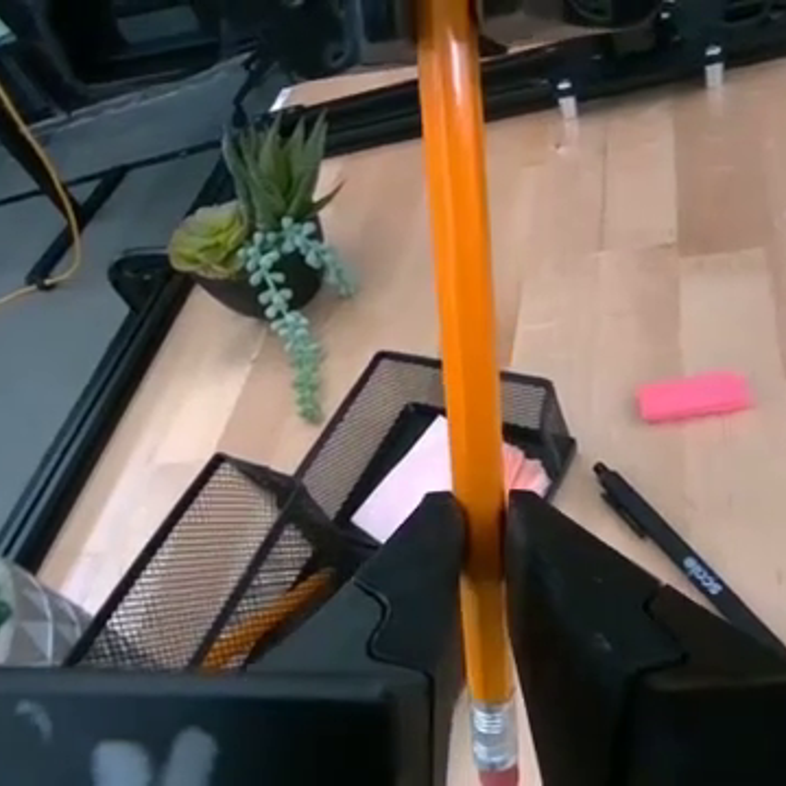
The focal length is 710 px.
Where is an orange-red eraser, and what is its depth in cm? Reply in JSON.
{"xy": [708, 394], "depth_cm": 34.5}
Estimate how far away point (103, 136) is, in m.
3.457
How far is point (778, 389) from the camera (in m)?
0.339
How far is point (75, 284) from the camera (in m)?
2.574
